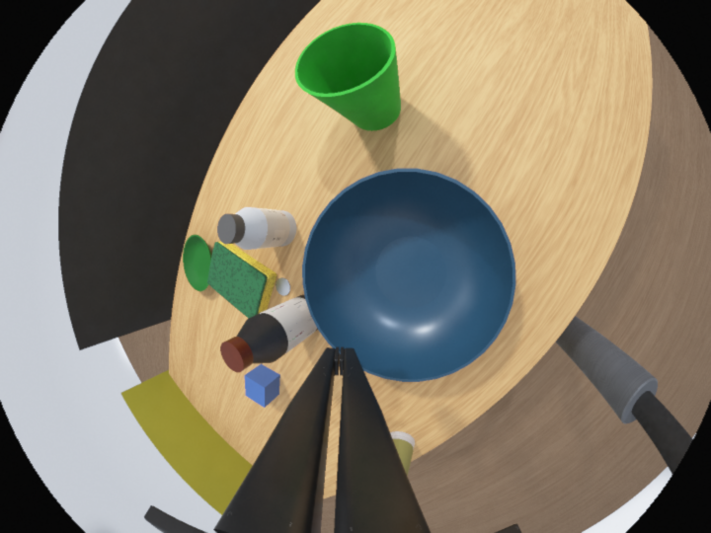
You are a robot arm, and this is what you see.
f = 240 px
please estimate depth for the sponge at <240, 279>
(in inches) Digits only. 11.7
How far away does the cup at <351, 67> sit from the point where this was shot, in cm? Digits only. 18.8
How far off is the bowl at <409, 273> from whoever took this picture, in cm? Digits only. 24.4
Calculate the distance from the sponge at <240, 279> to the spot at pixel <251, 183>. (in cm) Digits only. 13.9
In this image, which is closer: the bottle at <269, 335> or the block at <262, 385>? bottle
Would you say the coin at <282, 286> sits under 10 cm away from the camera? No.
